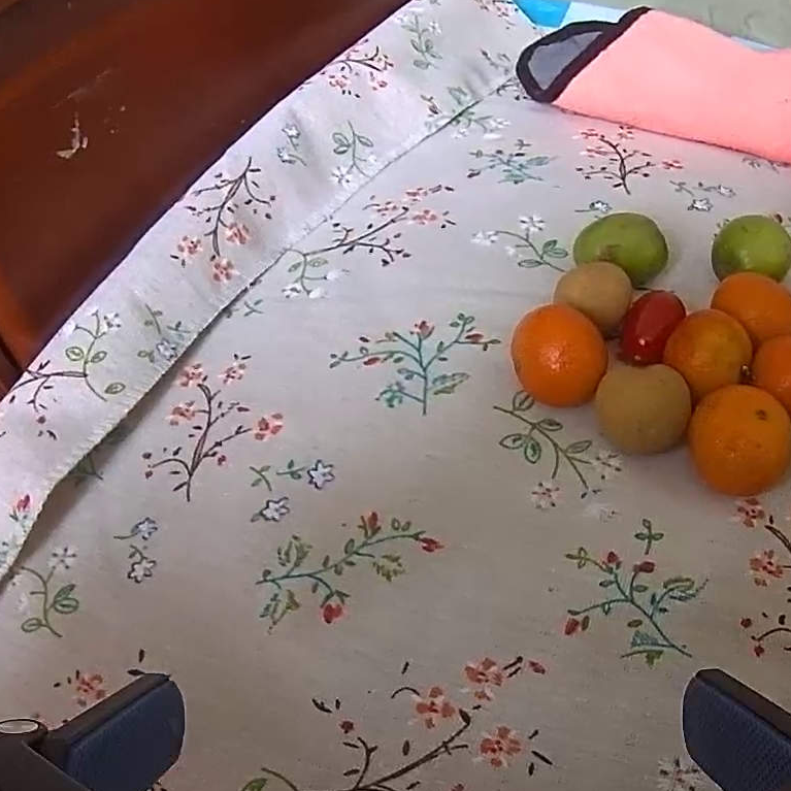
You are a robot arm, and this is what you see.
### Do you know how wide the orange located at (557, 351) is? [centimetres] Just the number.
3.0

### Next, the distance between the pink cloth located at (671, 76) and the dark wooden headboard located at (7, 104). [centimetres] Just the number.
30.2

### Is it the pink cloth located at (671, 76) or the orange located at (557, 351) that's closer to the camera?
orange

